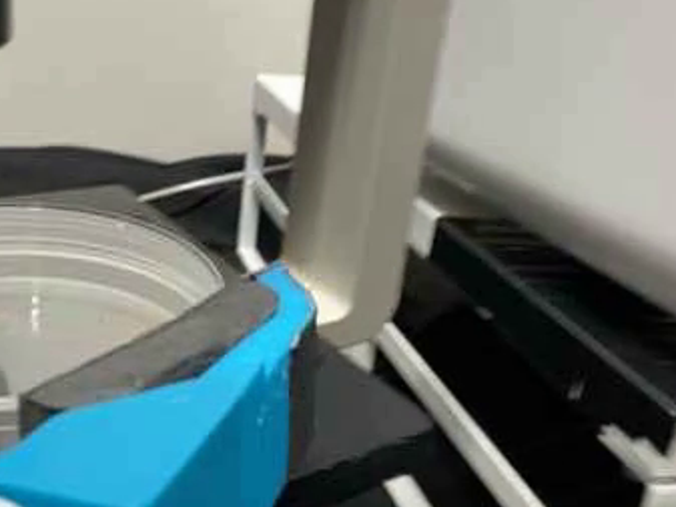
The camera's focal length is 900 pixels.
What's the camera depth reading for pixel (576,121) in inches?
I'd say 13.4 inches.
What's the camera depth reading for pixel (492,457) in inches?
I'd say 16.5 inches.
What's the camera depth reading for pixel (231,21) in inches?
I'd say 35.5 inches.
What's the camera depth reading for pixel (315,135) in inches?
I'd say 11.4 inches.
